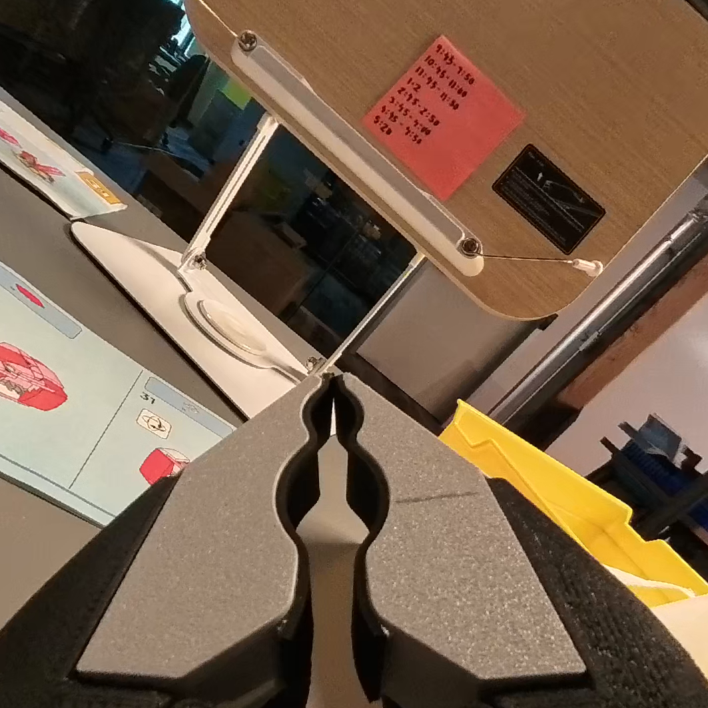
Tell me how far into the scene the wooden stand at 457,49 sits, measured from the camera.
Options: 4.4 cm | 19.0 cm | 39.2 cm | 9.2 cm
39.2 cm
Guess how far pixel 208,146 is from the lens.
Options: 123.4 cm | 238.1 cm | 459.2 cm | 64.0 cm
459.2 cm
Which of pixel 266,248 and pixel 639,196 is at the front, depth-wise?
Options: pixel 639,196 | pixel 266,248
pixel 639,196
